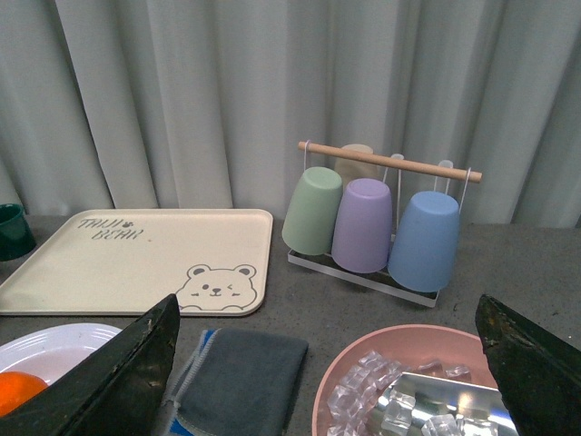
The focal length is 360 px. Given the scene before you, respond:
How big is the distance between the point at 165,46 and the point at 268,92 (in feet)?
0.524

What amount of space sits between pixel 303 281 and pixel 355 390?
0.817 ft

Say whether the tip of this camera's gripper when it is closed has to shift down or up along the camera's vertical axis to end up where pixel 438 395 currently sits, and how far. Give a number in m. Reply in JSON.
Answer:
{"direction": "down", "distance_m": 0.119}

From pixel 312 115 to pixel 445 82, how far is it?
21.5 cm

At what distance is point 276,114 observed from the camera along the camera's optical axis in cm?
57.9

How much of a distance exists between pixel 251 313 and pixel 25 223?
44.0 cm

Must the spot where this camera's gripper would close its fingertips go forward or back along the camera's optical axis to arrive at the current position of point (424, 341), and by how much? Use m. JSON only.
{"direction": "forward", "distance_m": 0.230}

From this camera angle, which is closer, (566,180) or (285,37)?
(285,37)

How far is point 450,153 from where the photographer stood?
2.006 feet

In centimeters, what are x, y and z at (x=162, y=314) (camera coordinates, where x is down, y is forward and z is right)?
(2.3, 8.9, -3.2)

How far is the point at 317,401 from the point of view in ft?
0.877

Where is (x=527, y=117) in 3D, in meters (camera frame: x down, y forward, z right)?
(-0.168, 0.574, 0.380)

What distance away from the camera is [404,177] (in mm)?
541

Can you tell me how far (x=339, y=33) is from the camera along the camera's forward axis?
0.553m

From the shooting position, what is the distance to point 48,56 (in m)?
0.543

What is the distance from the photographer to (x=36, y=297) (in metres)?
0.513

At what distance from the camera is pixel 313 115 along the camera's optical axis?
593 millimetres

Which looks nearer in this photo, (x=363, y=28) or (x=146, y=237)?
(x=363, y=28)

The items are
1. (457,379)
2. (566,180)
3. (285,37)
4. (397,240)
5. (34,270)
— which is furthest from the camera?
(566,180)

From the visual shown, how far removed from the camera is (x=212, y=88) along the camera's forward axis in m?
0.562

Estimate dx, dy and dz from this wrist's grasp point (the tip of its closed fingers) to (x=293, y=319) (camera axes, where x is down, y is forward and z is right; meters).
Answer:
(0.104, 0.371, -0.004)

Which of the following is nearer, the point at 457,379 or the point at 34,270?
the point at 457,379

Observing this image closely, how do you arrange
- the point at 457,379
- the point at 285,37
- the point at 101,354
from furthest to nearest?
the point at 285,37 > the point at 457,379 > the point at 101,354

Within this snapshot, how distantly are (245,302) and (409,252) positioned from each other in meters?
0.226

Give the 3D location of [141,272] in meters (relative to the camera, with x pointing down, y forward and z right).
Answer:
(0.076, 0.556, -0.231)

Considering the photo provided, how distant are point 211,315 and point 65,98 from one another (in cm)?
42.5

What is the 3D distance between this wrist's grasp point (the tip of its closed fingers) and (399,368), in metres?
0.252
